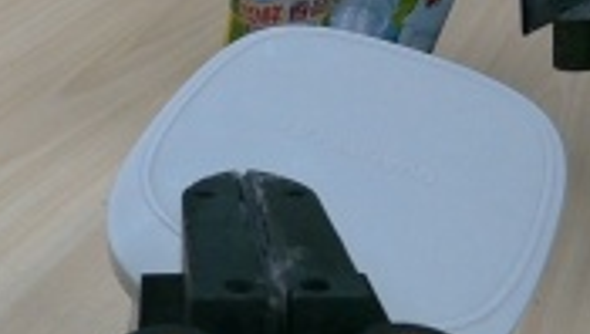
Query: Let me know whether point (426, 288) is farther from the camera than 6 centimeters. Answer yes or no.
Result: Yes
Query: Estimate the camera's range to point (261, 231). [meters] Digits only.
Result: 0.093
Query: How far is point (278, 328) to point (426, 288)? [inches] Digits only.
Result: 1.4
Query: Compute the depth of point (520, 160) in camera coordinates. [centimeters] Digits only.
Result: 14.8
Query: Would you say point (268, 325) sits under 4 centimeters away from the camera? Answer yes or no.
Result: No
